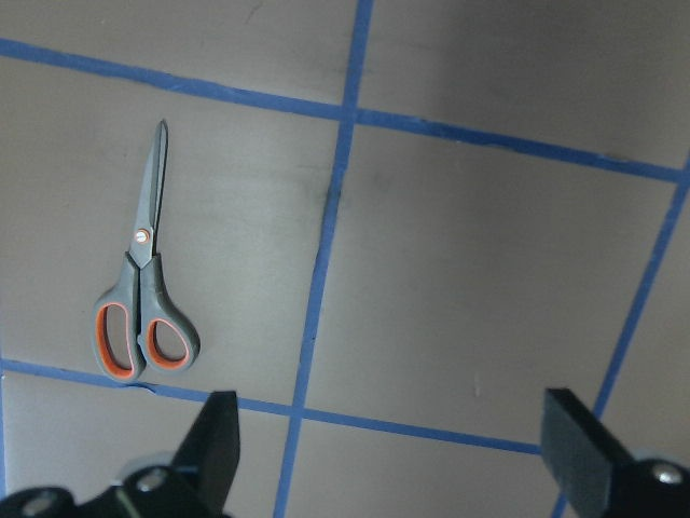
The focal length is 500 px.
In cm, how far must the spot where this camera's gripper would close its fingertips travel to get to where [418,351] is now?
28.6

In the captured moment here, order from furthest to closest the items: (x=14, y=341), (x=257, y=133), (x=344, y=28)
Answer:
(x=14, y=341), (x=257, y=133), (x=344, y=28)

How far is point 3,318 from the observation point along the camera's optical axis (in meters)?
0.431

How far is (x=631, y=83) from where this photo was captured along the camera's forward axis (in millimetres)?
362

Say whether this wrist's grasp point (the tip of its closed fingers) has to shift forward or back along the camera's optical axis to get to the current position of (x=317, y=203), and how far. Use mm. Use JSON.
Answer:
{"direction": "forward", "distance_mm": 236}

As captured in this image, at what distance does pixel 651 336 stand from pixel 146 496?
0.450 meters

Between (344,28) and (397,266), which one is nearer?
(344,28)

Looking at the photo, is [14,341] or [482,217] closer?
[482,217]

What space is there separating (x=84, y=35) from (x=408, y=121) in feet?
0.786

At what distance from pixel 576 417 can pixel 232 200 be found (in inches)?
12.69

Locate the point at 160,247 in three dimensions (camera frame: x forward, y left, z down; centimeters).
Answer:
(40.9, 15.7, -0.9)

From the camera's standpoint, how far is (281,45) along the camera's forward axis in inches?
14.13

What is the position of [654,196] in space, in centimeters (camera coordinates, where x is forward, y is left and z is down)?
(39.0, -23.4, -4.8)

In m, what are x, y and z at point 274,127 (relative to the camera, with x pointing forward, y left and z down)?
(0.377, 0.059, -0.097)

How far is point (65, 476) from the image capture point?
48.7cm

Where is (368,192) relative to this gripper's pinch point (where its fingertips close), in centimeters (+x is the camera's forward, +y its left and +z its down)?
(23.3, 0.0, -9.0)

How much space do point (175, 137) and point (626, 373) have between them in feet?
1.401

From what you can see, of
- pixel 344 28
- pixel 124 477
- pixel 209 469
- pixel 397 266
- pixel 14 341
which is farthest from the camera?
pixel 124 477

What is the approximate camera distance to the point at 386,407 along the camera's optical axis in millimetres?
458

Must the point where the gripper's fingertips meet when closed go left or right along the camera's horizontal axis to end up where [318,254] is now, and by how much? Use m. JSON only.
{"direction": "left", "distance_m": 0.040}

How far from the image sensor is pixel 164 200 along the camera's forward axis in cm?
39.6

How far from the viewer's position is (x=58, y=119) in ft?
1.235

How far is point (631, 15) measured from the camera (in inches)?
13.72

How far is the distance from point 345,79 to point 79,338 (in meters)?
0.314

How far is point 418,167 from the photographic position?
0.385m

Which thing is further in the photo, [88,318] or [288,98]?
[88,318]

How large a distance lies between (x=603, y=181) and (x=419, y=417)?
0.254 meters
